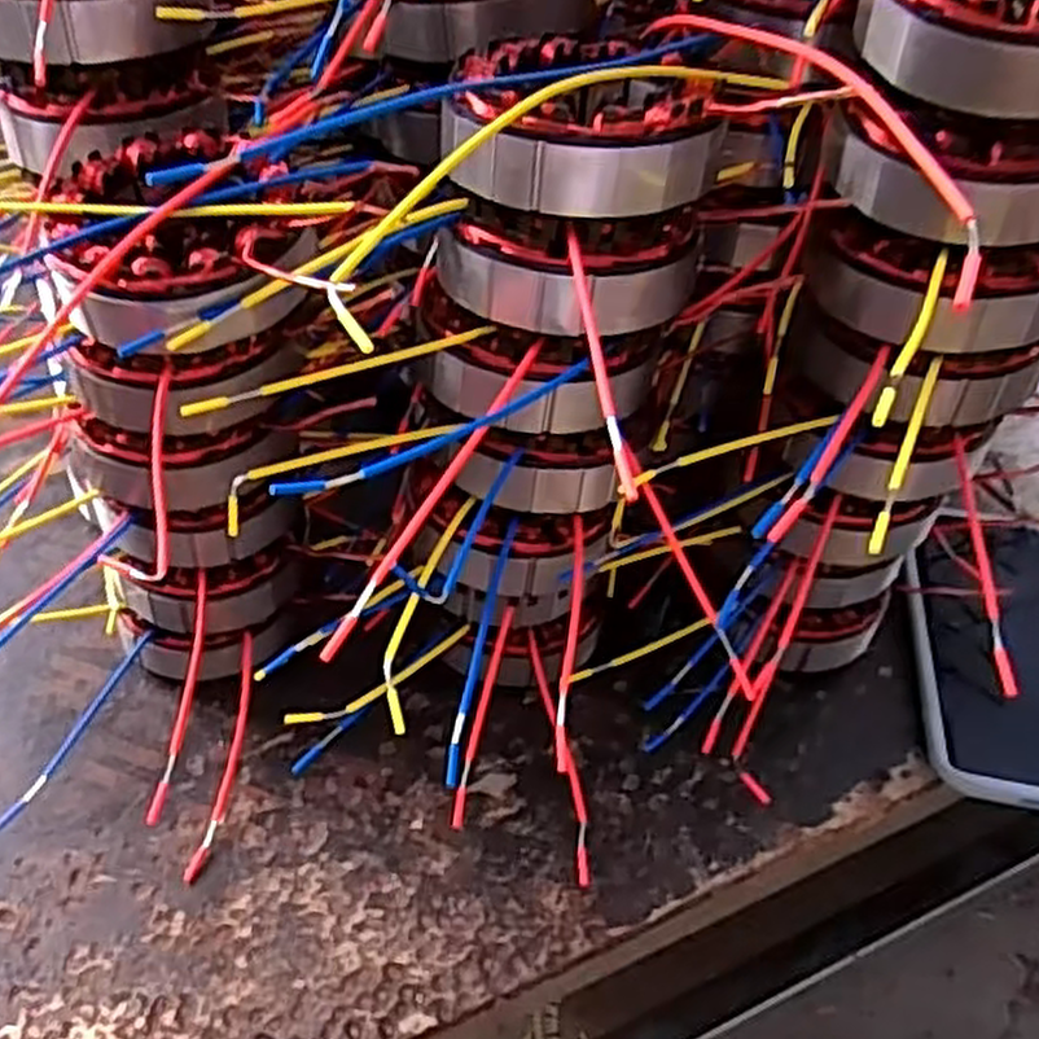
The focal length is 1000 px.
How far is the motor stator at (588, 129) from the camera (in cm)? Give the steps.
Opposite edges: (441, 121), (724, 133)
Real size: about 8.9 cm
Size in the image = sqrt((724 - 441)^2 + (133 - 121)^2) = 283 px
Distance = focal length * real size / size in the image = 1000 * 8.9 / 283 = 31.4 cm
